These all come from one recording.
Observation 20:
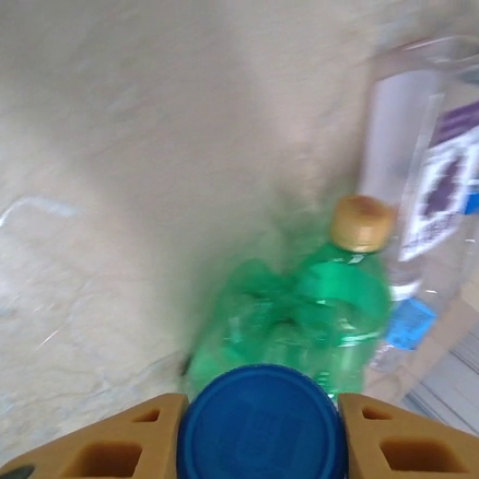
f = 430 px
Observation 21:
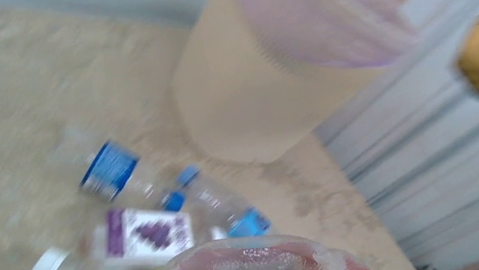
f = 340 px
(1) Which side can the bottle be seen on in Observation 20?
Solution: Right
